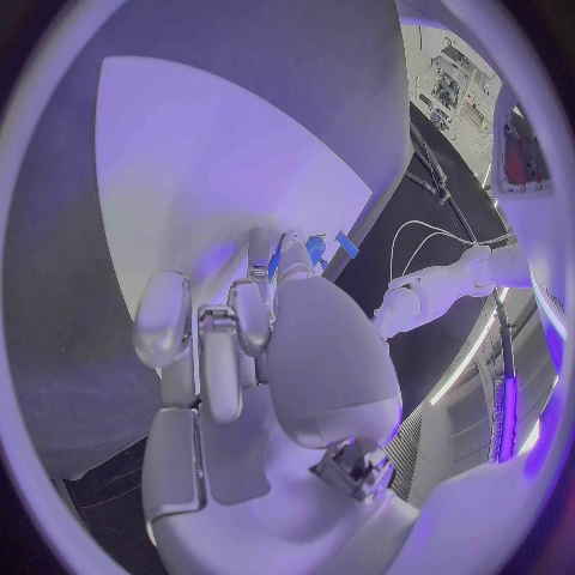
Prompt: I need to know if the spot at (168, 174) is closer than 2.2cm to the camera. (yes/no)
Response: No.

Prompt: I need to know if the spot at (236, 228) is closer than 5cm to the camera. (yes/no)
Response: No.

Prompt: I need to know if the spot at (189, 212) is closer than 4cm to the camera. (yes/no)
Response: No.

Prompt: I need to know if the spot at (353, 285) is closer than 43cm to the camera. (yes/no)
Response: No.

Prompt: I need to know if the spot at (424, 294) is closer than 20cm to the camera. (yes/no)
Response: No.

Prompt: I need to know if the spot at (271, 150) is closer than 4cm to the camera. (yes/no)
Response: No.

